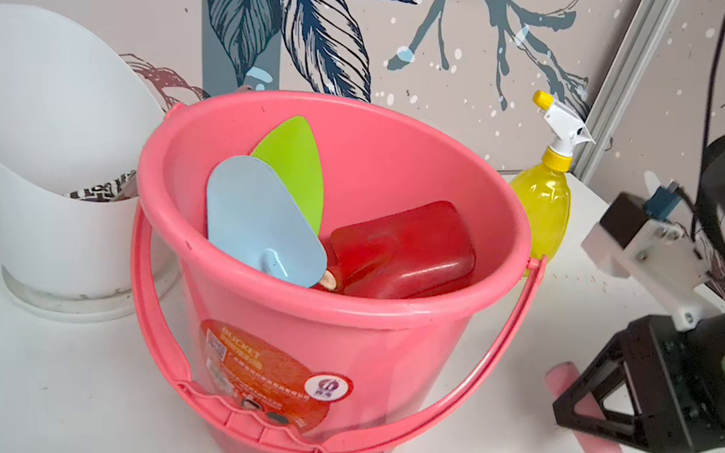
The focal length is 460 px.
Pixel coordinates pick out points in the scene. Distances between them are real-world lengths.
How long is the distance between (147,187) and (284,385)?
0.10 m

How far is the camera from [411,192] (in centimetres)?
35.7

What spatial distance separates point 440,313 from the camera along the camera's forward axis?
188mm

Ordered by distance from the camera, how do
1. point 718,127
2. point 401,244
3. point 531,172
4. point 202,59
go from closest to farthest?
1. point 401,244
2. point 531,172
3. point 202,59
4. point 718,127

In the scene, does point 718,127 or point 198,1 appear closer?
point 198,1

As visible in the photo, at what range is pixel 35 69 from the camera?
1.184ft

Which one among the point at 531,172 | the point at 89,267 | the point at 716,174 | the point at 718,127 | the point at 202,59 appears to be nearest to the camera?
the point at 716,174

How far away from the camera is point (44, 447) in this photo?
30.4 centimetres

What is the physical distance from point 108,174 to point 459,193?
28.1cm

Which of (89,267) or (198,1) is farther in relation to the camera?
(198,1)

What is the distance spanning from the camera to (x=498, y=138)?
2.562 ft

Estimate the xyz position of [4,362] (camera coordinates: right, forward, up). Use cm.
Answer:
(-23.3, 34.5, -8.6)

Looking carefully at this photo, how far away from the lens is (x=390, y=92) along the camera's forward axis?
0.66 metres

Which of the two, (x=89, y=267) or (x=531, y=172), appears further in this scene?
(x=531, y=172)

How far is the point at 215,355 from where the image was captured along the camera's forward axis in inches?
9.62

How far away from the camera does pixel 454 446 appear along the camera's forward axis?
341mm

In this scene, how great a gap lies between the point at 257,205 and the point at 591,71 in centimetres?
72.3

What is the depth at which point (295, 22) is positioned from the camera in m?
0.56

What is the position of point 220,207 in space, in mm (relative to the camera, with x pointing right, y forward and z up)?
(-86, 309, 10)

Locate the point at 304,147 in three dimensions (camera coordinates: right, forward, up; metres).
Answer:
(-0.038, 0.346, 0.053)

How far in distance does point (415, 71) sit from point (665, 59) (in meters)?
0.43

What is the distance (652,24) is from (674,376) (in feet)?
2.29

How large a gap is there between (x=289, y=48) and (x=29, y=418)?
41.6 centimetres
